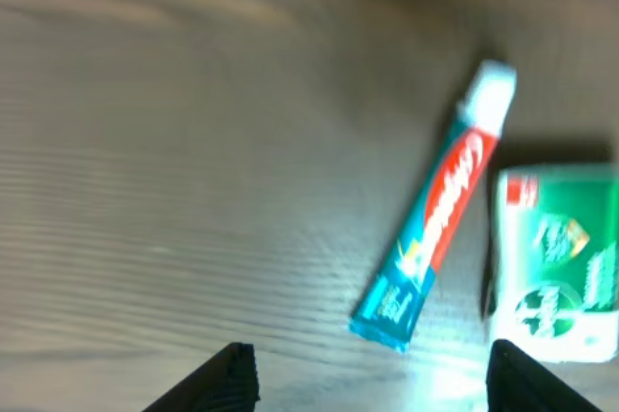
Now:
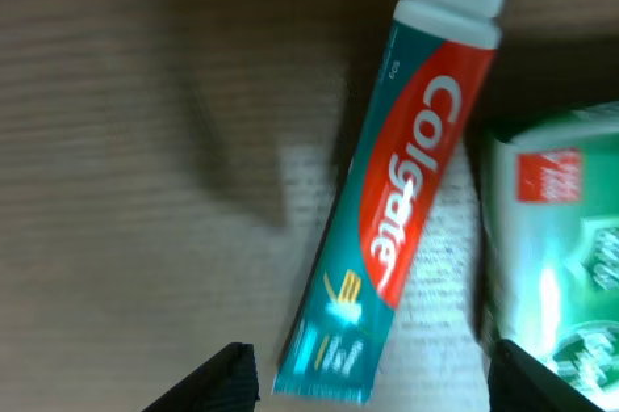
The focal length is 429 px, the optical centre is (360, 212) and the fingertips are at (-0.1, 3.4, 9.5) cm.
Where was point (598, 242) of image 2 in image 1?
[548, 229]
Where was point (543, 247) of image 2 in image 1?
[518, 232]
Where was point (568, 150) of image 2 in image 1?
[533, 177]
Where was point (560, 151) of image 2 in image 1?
[529, 177]
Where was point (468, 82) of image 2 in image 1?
[485, 145]
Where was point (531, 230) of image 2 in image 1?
[512, 221]
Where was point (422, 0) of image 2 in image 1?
[468, 106]
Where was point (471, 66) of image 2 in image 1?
[486, 138]
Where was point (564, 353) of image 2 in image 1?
[530, 299]
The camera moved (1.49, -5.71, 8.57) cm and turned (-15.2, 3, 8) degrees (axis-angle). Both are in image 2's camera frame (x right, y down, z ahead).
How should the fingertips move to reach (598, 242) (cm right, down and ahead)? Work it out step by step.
In image 1: (548, 229)
Lens distortion: small
Without the rotation = (548, 229) rotated by (15.2, -3, -8) degrees = (520, 89)
Shift in y = 89 − 242 = -153 px
Pixels from centre = 89 − 212 = -123 px
Depth = (focal length × move down − pixels from centre × move ahead) ÷ shift = (429 × (-5.71) − (-123) × 8.57) ÷ (-153) = (-2449.59 − (-1054.11)) ÷ (-153) = -1395.48 ÷ (-153) = 9.1 cm
Right of the camera = (x − centre x) × depth ÷ focal length = (598 − 360) × 9.1 ÷ 429 = 5.0 cm
Down from the camera = (y − centre y) × depth ÷ focal length = (242 − 212) × 9.1 ÷ 429 = 0.6 cm
From the fingertips = (right, down, depth) − fingertips = (5.0, 0.6, 9.1) − (-0.1, 3.4, 9.5) = (5.1, -2.8, -0.4) cm
Between the fingers? no
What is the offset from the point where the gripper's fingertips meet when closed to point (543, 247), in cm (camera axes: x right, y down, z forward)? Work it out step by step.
In image 1: (518, 232)
Lens distortion: small
Without the rotation = (518, 232) rotated by (15.2, -3, -8) degrees = (490, 96)
Shift in y = 96 − 247 = -151 px
Pixels from centre = 96 − 212 = -116 px
Depth = (focal length × move down − pixels from centre × move ahead) ÷ shift = (429 × (-5.71) − (-116) × 8.57) ÷ (-151) = (-2449.59 − (-994.12)) ÷ (-151) = -1455.47 ÷ (-151) = 9.6 cm
Right of the camera = (x − centre x) × depth ÷ focal length = (543 − 360) × 9.6 ÷ 429 = 4.1 cm
Down from the camera = (y − centre y) × depth ÷ focal length = (247 − 212) × 9.6 ÷ 429 = 0.8 cm
From the fingertips = (right, down, depth) − fingertips = (4.1, 0.8, 9.6) − (-0.1, 3.4, 9.5) = (4.2, -2.6, 0.1) cm
Between the fingers? no
